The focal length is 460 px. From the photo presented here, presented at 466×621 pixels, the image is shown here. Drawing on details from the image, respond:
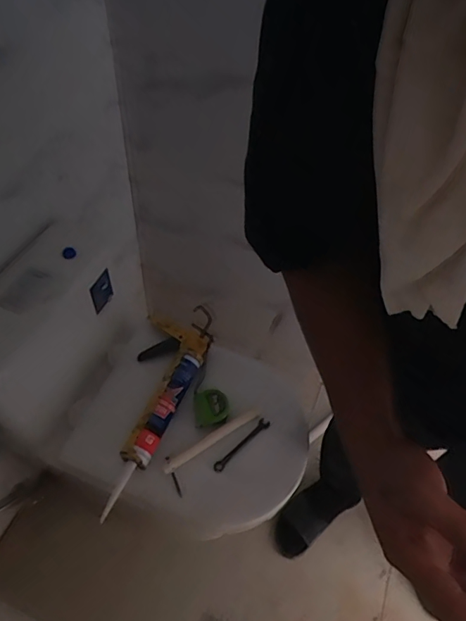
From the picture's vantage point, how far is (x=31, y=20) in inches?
23.60

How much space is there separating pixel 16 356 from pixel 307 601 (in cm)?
93.3

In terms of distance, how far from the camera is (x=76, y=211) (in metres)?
0.96

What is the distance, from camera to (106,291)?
888mm

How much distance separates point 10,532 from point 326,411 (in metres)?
0.94

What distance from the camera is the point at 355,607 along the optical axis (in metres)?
1.13

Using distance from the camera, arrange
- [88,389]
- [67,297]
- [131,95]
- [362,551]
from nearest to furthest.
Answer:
[67,297], [131,95], [88,389], [362,551]

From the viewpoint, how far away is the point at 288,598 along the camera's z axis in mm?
1150

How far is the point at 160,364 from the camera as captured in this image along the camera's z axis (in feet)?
3.30

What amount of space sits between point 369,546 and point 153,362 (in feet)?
2.55

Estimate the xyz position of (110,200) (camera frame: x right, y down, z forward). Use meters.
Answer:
(-0.289, -0.260, 1.083)

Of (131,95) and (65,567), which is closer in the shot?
(131,95)

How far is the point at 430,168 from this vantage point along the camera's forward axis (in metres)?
0.23

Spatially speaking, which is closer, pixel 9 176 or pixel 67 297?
pixel 9 176

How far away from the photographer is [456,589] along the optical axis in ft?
0.94

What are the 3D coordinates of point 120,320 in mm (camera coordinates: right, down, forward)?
(-244, 22, 995)

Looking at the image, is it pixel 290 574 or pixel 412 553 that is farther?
pixel 290 574

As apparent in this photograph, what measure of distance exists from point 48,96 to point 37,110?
45 mm

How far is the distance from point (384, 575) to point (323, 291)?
1.05m

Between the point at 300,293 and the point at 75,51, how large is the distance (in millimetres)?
646

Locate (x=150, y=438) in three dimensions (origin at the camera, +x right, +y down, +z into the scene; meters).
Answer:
(-0.148, 0.230, 0.820)

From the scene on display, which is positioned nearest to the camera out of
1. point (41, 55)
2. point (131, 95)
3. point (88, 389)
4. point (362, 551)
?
point (41, 55)

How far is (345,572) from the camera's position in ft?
3.88
